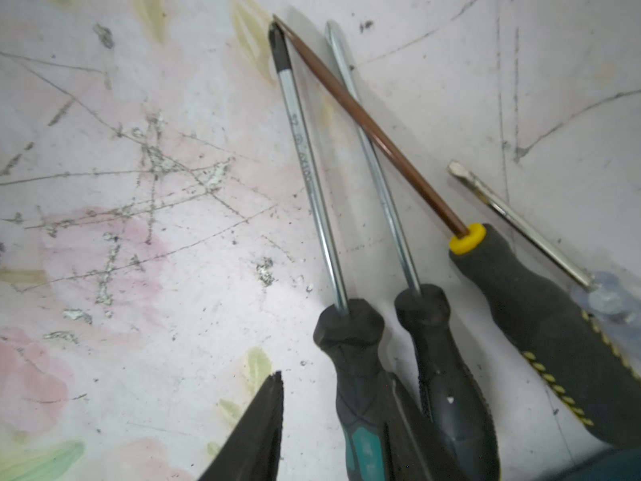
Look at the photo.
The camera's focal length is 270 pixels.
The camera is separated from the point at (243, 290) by 13.4 cm.
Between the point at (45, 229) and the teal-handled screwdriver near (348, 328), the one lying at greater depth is the point at (45, 229).
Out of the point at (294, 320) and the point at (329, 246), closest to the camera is the point at (329, 246).
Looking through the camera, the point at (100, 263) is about 14.2 cm away.
